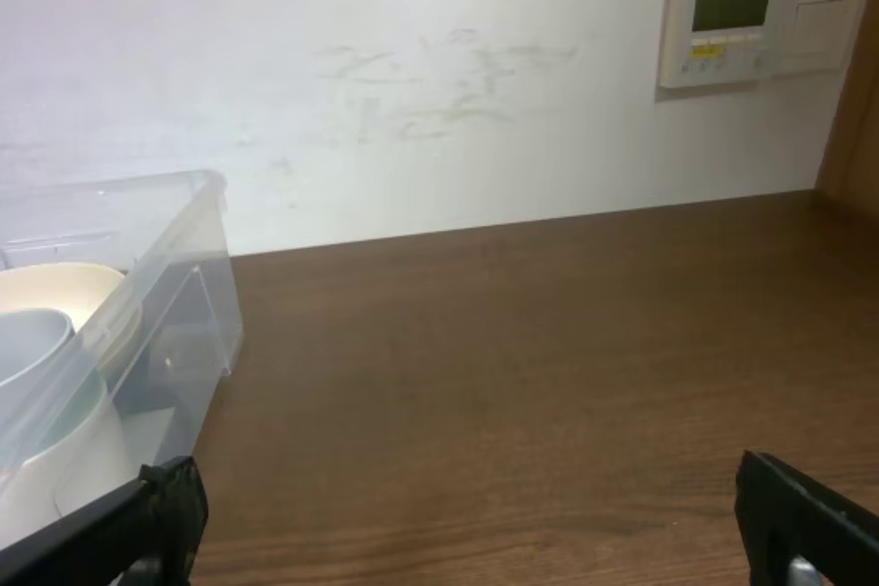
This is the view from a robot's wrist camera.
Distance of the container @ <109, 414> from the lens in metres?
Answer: 0.224 meters
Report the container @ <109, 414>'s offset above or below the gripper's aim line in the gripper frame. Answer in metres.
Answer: down by 0.070 meters
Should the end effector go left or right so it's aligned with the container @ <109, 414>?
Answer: left
